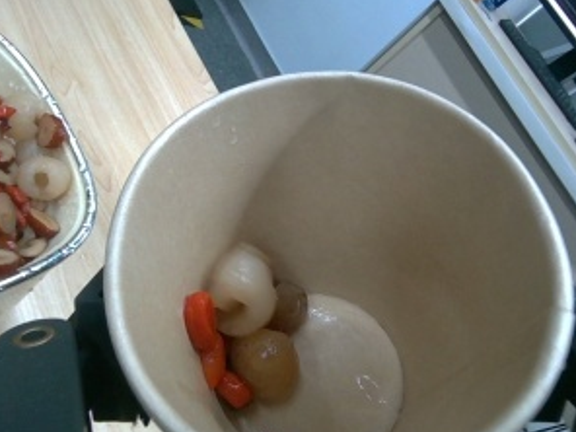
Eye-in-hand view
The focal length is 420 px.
The paper cup at <341, 271> or the point at <12, 160>: which one is nearer the camera? Answer: the paper cup at <341, 271>
How far from the camera would you say the point at <421, 24> is? Answer: about 53.0 in
Would you say the point at <117, 24> lies more than 10 in from where the camera is? Answer yes or no. Answer: yes
Answer this for the image: the point at <349, 133> closer to the camera than the point at <318, 41>? Answer yes or no. Answer: yes
